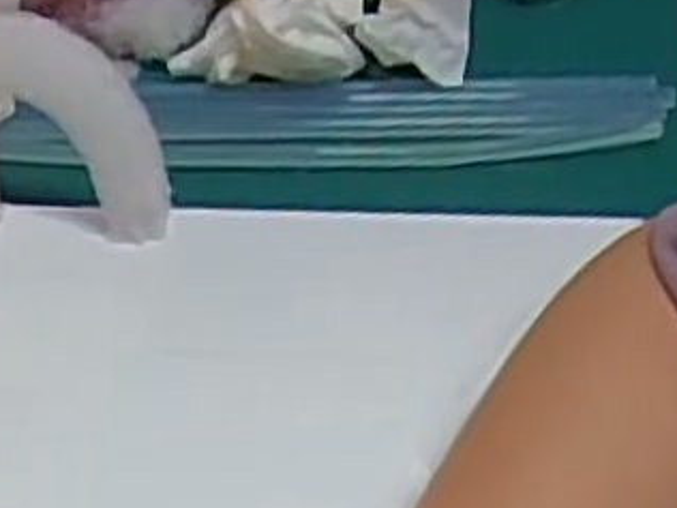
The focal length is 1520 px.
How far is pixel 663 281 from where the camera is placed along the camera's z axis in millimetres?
386

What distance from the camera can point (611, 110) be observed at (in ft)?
1.761

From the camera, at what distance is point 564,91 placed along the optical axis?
0.546 metres

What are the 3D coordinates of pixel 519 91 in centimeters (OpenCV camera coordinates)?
(6.5, -5.9, 54.4)

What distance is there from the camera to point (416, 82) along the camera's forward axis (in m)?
0.545

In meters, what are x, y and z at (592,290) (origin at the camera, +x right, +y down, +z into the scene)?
(0.066, 0.009, 0.398)

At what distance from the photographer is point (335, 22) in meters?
0.558

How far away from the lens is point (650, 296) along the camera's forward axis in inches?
15.22

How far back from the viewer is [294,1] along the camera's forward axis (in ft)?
1.850

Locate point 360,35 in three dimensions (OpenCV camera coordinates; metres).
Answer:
(0.008, -0.080, 0.555)

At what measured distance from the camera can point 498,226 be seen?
48.9 cm

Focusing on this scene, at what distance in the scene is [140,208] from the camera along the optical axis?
0.473 meters
